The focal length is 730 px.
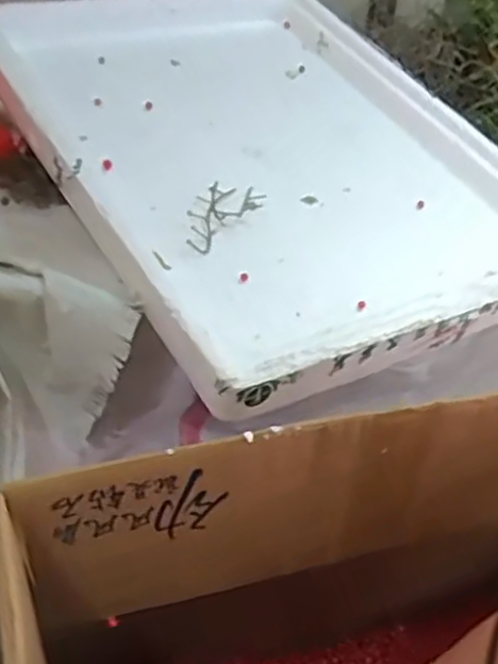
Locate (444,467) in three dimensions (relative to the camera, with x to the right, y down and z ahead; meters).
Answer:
(0.120, 0.083, 0.435)

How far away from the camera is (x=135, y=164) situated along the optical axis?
0.826m

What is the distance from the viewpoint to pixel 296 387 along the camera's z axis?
1.803ft

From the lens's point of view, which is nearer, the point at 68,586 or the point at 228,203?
the point at 68,586

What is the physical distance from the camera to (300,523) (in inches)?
16.49

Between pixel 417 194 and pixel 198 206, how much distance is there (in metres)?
0.238

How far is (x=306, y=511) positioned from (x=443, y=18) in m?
0.905

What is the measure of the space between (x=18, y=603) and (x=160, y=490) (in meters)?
0.085

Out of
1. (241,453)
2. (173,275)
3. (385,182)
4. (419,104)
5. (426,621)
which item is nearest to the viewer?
(241,453)

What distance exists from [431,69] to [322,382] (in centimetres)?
61.6

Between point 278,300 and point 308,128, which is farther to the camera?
point 308,128

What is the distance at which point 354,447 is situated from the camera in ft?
1.306

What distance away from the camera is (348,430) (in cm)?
39.1

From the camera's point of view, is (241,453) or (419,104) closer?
(241,453)

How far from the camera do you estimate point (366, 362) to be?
57.8cm

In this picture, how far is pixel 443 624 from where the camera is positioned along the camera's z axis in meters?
0.667

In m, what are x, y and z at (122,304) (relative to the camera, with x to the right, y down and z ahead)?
(-0.100, -0.021, 0.597)

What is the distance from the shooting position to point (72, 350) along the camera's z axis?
1.979ft

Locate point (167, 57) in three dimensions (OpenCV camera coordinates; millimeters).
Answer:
(-94, -321, 900)

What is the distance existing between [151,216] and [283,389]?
23.2 centimetres

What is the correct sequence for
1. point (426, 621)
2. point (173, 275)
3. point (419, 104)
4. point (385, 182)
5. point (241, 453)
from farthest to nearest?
1. point (419, 104)
2. point (385, 182)
3. point (426, 621)
4. point (173, 275)
5. point (241, 453)

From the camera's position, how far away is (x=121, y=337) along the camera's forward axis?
0.584m

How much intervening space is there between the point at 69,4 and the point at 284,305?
505mm
